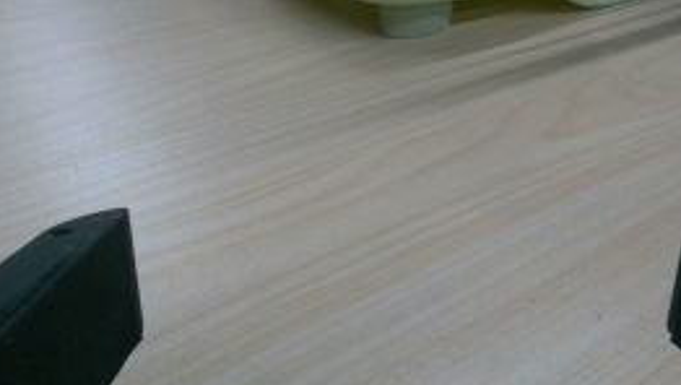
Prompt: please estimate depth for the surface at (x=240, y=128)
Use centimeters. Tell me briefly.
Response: The range from the camera to the surface at (x=240, y=128) is 23.8cm.

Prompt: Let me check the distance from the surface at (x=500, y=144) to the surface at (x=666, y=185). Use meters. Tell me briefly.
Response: The distance separating the surface at (x=500, y=144) and the surface at (x=666, y=185) is roughly 0.064m.

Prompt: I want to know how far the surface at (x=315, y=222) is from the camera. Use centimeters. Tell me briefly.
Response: In this image, the depth of the surface at (x=315, y=222) is roughly 19.3cm.

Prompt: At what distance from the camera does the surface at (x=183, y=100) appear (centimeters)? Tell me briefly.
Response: The z-distance from the camera to the surface at (x=183, y=100) is 25.6cm.

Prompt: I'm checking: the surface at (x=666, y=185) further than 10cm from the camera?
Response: Yes.

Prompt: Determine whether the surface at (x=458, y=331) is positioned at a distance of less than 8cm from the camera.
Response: No.

